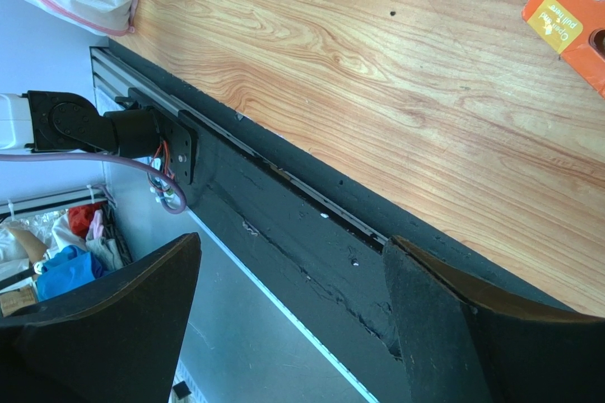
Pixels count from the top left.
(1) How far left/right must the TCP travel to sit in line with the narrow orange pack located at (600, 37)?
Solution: 12 cm right, more or less.
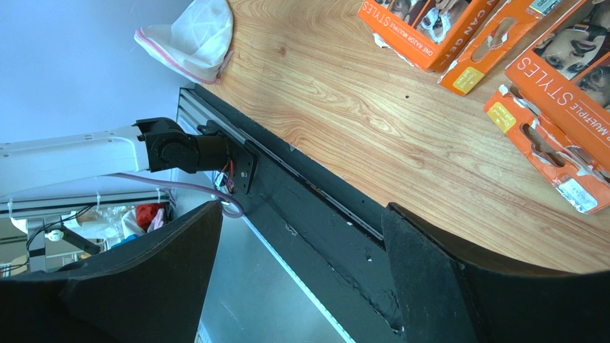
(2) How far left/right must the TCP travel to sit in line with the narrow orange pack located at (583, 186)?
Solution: 17 cm right, more or less.
